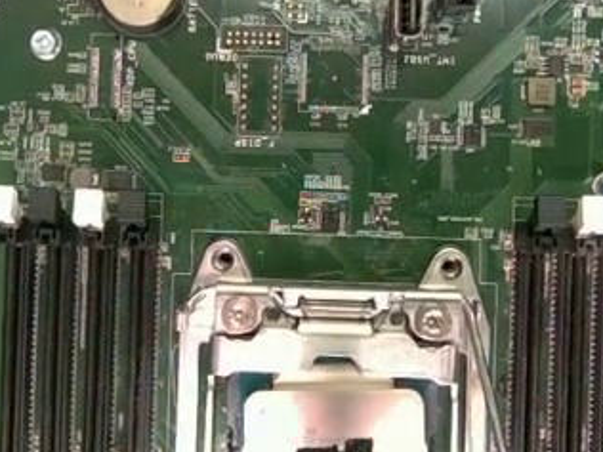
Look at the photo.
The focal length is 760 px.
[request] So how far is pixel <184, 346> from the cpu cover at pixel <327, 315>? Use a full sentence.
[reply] The segment joining pixel <184, 346> and the cpu cover at pixel <327, 315> has a length of 35 millimeters.
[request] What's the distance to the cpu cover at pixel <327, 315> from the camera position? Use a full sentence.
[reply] The depth at the cpu cover at pixel <327, 315> is 183 millimeters.
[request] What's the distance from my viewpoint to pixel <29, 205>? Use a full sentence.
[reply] The camera sees pixel <29, 205> at a depth of 170 millimeters.
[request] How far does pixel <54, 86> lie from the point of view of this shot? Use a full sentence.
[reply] From where the picture was taken, pixel <54, 86> is about 186 millimeters away.
